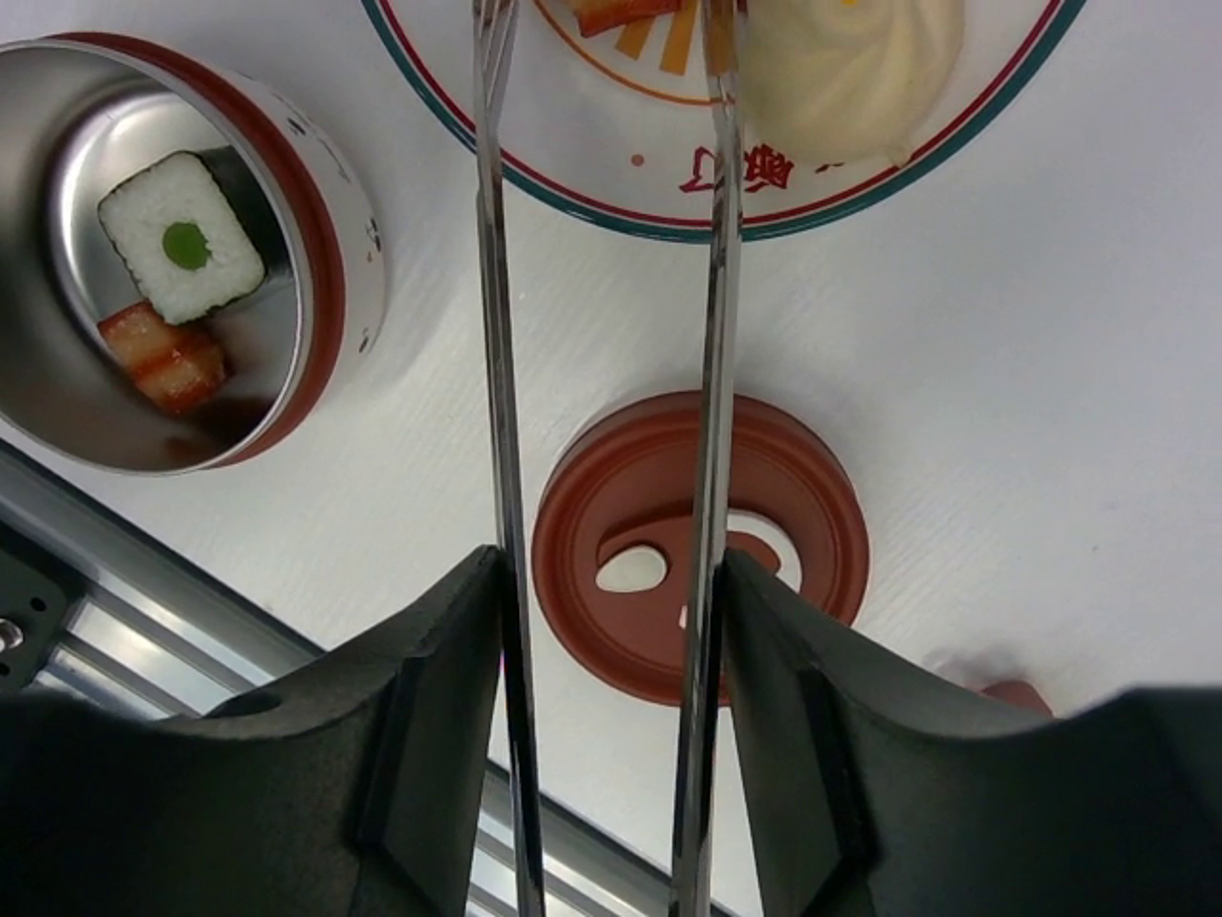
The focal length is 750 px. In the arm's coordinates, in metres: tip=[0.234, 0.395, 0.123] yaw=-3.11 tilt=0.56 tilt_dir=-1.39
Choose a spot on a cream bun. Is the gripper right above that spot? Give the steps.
Cream bun: at (839, 75)
Where the gripper would land: (639, 434)
Error right in the image ≈ 0.048 m
Error up in the image ≈ 0.098 m
Image right, in the arm's axes = (cos(yaw), sin(yaw)) = (cos(-3.11), sin(-3.11)) = (-1.000, -0.032)
Image up, in the arm's axes = (-sin(yaw), cos(yaw)) = (0.032, -1.000)
Move = error right × image right + error up × image up = 0.048 × (-1.000, -0.032) + 0.098 × (0.032, -1.000) = (-0.045, -0.100) m
Goal = tip + move = (0.234, 0.395) + (-0.045, -0.100) = (0.189, 0.295) m
Distance to move = √((-0.045)² + (-0.100)²) = 0.110 m
Lined up (within 0.02 m)? 0.110 ≥ 0.02, so no
